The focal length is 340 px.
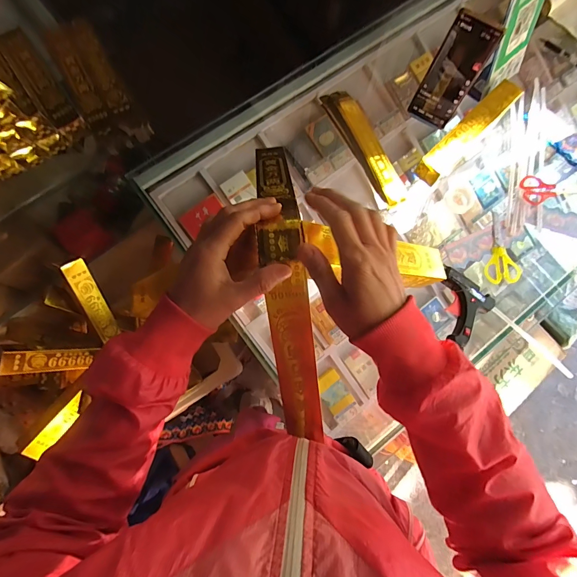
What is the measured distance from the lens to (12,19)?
3.139ft

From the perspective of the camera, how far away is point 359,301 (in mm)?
277

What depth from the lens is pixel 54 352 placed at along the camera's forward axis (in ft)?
2.18

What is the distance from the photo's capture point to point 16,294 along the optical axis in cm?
76.7

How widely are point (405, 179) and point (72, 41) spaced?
665mm

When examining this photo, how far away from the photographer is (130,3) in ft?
5.59

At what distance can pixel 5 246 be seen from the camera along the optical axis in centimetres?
67.6

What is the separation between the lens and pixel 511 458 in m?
0.27

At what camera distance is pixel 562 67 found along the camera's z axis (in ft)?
2.47

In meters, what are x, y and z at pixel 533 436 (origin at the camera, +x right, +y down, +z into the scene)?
(0.852, 0.513, 1.182)

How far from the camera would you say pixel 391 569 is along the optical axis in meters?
0.20

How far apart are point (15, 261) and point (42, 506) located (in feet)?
1.94

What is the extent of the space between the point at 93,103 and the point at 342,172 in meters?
0.46

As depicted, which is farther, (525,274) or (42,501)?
(525,274)

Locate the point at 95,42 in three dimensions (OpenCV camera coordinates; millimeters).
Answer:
(-344, -439, 607)

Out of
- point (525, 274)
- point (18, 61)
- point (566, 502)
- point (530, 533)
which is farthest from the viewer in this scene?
point (566, 502)

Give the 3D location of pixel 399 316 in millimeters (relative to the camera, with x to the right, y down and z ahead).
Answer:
(90, 23, 277)

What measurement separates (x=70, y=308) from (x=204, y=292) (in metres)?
0.56

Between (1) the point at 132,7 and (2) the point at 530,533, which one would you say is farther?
(1) the point at 132,7

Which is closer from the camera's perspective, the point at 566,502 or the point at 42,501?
the point at 42,501

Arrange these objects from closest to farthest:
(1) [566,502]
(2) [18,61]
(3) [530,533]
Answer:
(3) [530,533], (2) [18,61], (1) [566,502]

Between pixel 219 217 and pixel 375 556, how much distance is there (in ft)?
0.91

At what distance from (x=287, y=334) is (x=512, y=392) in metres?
0.64
